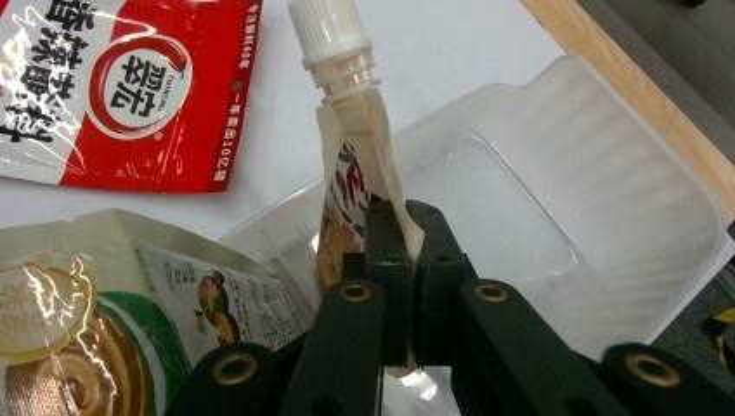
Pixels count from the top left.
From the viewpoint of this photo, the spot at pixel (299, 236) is 9.3 in away.
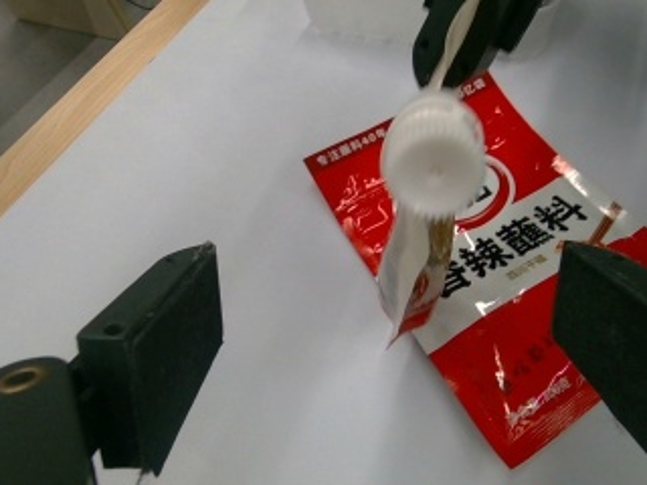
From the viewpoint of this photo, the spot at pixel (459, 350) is 9.2 in away.
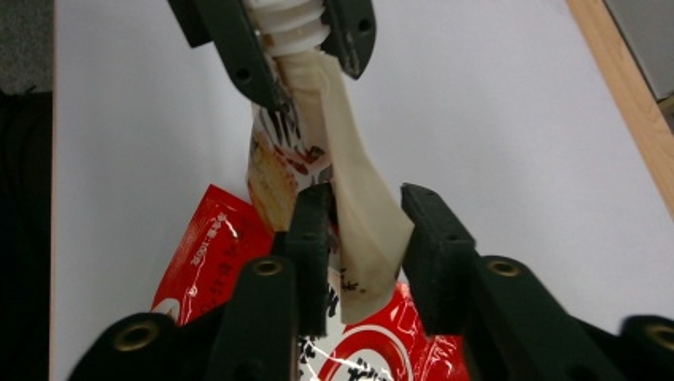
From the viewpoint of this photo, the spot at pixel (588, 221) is 11.7 in away.
